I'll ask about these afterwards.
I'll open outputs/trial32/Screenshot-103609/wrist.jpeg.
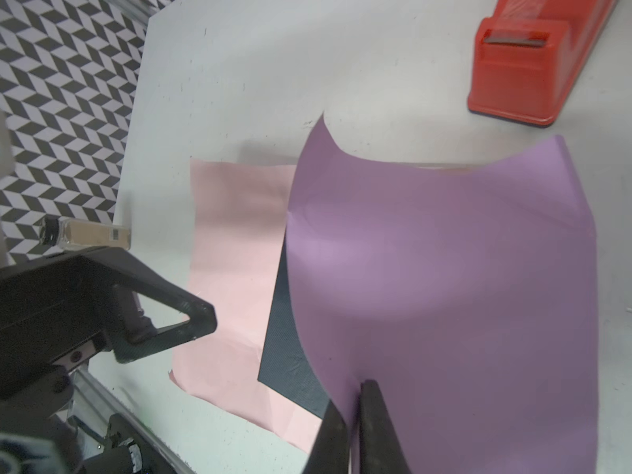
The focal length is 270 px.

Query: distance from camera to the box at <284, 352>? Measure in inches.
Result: Looks like 6.9 in.
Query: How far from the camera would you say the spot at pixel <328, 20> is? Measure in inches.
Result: Looks like 11.9 in.
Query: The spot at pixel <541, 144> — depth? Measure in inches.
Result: The depth is 6.6 in.
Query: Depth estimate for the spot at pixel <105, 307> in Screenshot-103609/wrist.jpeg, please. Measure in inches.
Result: The depth is 6.6 in.
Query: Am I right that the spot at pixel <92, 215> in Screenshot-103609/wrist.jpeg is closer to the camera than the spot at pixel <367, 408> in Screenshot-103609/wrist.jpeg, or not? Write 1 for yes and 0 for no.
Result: 0
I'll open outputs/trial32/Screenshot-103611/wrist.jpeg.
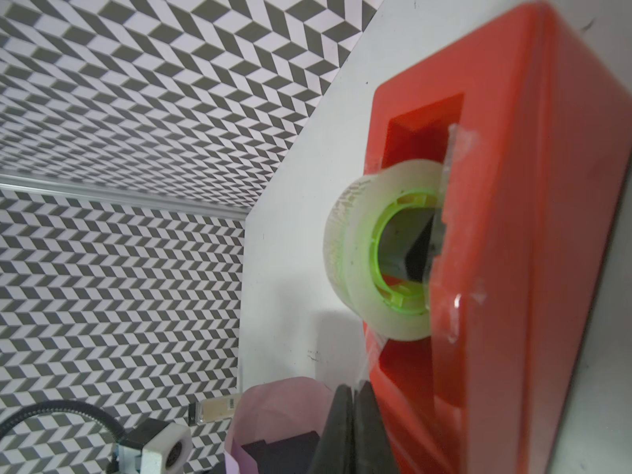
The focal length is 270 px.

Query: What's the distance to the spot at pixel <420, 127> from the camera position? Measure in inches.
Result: Maybe 3.4 in.
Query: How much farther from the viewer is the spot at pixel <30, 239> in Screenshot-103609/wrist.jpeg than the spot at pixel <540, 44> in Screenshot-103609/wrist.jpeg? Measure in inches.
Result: It's 16.7 in deeper.
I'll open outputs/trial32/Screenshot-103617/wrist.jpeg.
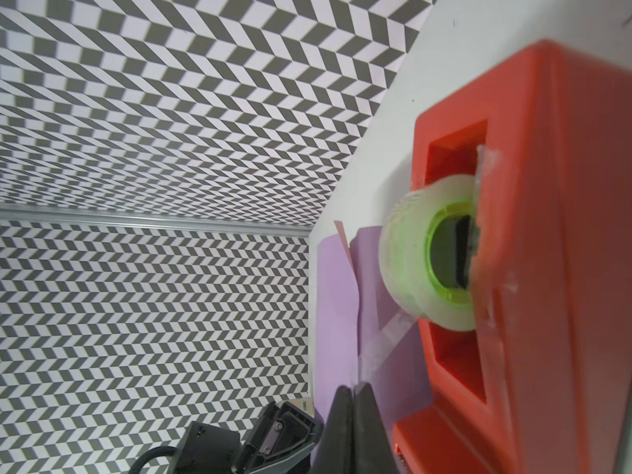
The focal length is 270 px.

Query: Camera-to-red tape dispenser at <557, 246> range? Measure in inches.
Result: Roughly 2.7 in from the viewpoint.
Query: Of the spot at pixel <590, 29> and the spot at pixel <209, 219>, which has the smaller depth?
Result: That's the spot at pixel <590, 29>.
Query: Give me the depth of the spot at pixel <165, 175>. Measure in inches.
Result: 22.5 in from the camera.
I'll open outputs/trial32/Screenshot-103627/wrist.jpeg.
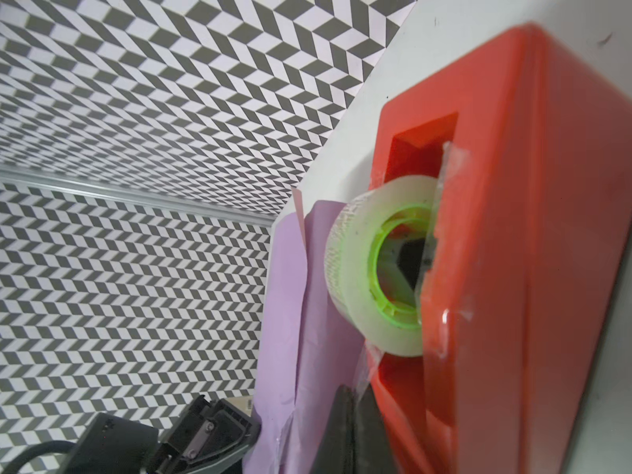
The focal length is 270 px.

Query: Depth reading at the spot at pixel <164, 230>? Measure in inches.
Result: Estimated at 29.7 in.
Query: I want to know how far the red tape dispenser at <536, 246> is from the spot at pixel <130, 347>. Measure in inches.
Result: approx 34.1 in
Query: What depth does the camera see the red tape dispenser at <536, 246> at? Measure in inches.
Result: Around 2.3 in.
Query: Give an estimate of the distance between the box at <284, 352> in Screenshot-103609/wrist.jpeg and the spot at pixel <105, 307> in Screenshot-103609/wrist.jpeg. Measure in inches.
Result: Just about 4.3 in.
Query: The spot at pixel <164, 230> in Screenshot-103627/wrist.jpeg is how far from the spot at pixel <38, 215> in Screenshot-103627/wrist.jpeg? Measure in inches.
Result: approx 10.1 in
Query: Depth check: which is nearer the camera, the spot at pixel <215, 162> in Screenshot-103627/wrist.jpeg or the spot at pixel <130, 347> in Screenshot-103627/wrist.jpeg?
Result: The spot at pixel <215, 162> in Screenshot-103627/wrist.jpeg, it seems.
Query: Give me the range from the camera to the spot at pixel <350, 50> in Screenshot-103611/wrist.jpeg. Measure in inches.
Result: The camera is 11.1 in from the spot at pixel <350, 50> in Screenshot-103611/wrist.jpeg.
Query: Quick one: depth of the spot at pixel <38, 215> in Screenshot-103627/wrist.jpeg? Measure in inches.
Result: Maybe 25.7 in.
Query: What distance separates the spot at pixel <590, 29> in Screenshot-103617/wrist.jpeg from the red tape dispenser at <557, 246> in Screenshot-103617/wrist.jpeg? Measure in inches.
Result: Estimated: 4.1 in.
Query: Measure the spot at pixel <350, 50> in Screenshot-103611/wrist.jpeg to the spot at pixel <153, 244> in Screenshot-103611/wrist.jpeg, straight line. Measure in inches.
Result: 26.6 in or so.
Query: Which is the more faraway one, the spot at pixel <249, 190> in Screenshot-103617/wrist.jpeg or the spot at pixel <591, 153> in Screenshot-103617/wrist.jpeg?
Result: Looks like the spot at pixel <249, 190> in Screenshot-103617/wrist.jpeg.
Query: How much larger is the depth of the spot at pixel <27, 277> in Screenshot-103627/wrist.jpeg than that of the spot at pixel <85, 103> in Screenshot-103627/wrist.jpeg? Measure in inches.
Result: About 8.7 in.
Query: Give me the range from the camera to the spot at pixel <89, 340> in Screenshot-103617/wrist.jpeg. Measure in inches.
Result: It's roughly 27.6 in from the lens.
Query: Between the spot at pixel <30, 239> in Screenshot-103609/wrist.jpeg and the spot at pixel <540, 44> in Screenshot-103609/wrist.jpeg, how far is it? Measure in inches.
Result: approx 30.8 in
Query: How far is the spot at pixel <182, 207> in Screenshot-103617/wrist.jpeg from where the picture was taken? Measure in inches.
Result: I'd estimate 29.2 in.
